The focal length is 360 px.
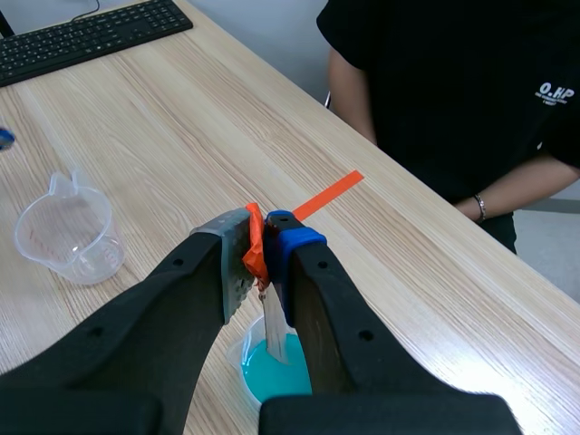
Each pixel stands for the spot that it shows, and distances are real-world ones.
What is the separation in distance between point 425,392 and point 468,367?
0.41 m

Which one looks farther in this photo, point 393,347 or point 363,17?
point 363,17

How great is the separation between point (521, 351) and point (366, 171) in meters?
0.31

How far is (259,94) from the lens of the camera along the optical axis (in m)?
0.63

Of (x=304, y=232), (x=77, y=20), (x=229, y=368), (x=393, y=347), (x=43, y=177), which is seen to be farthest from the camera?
(x=77, y=20)

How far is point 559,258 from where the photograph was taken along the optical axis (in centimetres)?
132.6

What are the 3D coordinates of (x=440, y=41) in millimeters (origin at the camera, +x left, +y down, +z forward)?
(-217, -261, 525)

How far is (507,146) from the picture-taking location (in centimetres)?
58.4

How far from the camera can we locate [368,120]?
70.4 cm

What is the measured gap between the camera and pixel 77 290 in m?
0.41

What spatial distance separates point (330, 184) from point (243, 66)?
12.49 inches

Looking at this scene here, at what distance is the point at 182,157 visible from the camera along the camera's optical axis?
1.762ft

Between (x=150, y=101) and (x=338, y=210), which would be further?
(x=150, y=101)

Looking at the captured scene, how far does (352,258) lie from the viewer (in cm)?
46.1

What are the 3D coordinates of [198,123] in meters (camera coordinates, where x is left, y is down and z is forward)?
(0.160, -0.151, 0.580)

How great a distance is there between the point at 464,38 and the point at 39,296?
2.137ft

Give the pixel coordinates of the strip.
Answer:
(274,334)

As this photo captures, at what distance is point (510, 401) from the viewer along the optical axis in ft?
1.24
